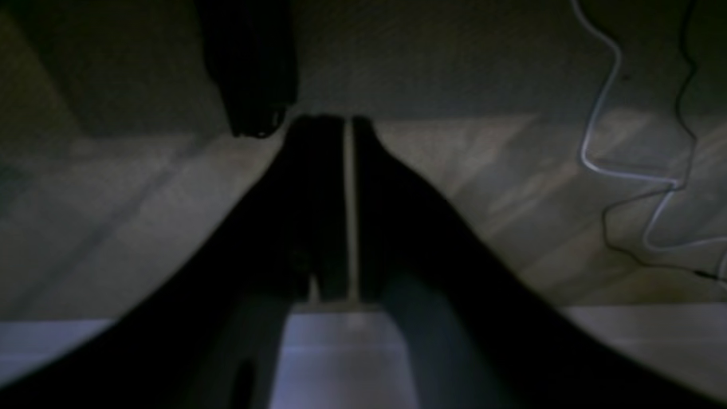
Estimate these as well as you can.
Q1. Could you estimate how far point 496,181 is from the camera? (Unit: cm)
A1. About 86.7 centimetres.

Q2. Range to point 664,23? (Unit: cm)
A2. 64.5 centimetres.

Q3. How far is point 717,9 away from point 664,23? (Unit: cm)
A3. 7.4 centimetres

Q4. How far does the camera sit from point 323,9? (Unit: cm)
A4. Roughly 59.9 centimetres.

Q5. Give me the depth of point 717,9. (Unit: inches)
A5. About 25.0 inches from the camera.

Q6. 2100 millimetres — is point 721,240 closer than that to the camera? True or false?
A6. true

